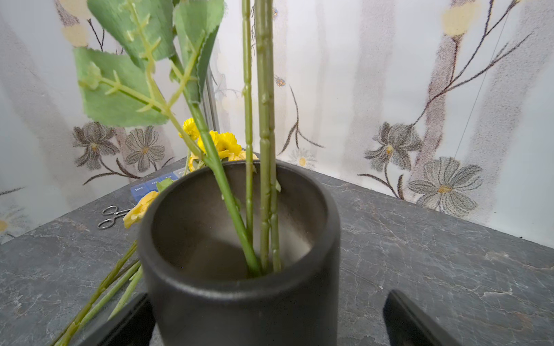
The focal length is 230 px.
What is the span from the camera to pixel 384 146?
1.485 ft

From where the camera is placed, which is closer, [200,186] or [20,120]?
[200,186]

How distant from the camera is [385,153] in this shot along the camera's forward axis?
1.494 feet

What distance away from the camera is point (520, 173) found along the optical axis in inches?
13.93

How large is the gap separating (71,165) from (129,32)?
0.51 meters

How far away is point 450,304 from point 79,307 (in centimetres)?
46.1

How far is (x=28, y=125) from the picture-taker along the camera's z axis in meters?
0.39

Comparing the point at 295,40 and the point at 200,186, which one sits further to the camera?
the point at 295,40

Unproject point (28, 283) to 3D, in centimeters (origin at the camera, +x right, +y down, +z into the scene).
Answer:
(-35.1, 14.6, 30.4)

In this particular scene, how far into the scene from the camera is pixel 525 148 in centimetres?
34.3

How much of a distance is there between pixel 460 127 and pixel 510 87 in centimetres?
7.0

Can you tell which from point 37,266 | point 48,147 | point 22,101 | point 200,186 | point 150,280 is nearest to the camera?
point 150,280

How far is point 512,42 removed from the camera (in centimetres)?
32.3

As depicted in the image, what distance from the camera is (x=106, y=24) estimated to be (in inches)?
4.12

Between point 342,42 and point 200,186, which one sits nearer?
point 200,186

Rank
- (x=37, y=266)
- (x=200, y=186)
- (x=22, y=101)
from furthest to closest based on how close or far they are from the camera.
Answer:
(x=22, y=101), (x=37, y=266), (x=200, y=186)

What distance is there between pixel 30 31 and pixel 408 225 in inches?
28.04

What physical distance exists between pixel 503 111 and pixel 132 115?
1.520 feet

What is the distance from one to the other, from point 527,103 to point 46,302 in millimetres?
688

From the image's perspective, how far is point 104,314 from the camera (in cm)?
26.9

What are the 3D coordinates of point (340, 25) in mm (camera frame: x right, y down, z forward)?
(113, -247, 424)

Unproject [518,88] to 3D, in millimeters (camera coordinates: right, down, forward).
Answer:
(329, -107, 333)

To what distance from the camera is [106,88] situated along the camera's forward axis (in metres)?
0.10
